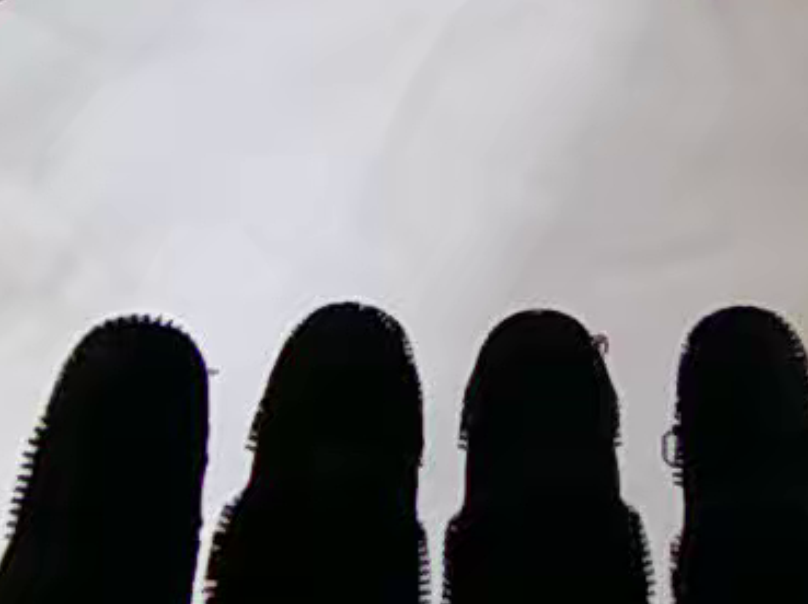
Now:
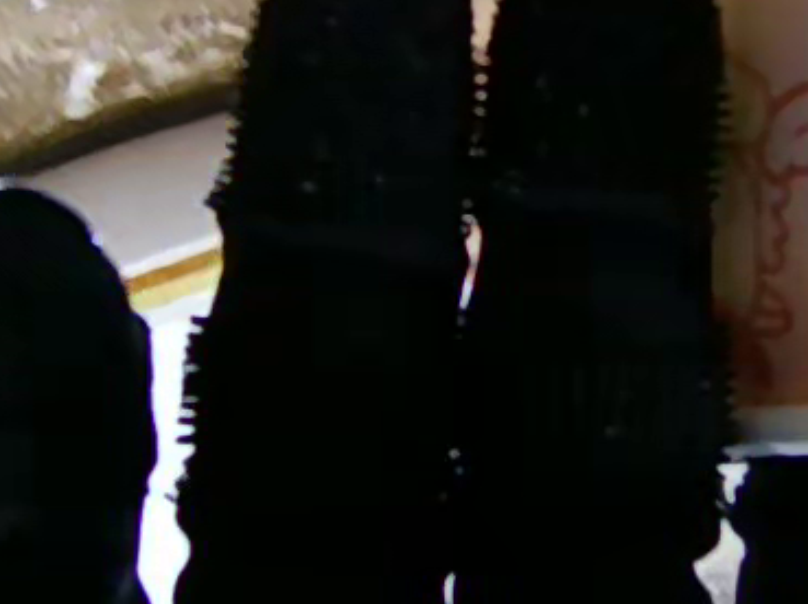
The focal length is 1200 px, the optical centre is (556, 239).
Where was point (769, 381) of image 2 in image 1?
moved
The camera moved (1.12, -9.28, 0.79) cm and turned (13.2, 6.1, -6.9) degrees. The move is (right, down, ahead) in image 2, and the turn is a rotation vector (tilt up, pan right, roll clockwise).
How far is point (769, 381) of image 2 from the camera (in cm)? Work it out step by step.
In image 1: it moved, so can't triangulate
Depth by eye ≈ 10.5 cm
